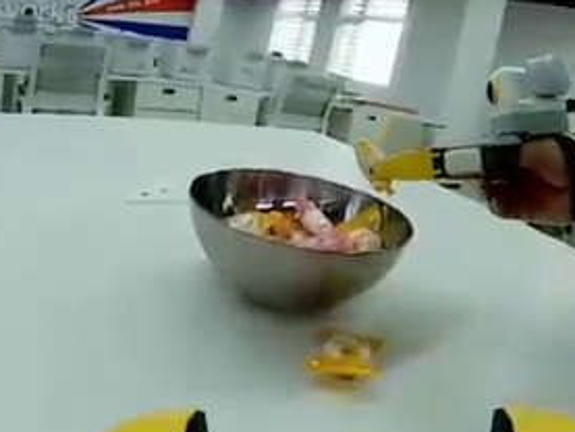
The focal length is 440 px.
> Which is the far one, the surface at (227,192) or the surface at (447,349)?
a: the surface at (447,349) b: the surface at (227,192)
b
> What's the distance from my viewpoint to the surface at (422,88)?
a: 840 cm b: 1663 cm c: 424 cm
c
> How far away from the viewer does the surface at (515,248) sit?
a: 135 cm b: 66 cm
b
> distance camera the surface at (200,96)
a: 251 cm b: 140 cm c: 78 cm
a
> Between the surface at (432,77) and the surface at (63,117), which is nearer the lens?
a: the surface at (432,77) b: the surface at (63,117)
b
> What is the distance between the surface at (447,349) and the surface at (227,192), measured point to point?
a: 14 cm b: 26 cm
b
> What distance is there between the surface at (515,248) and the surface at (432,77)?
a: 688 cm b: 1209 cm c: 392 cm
c
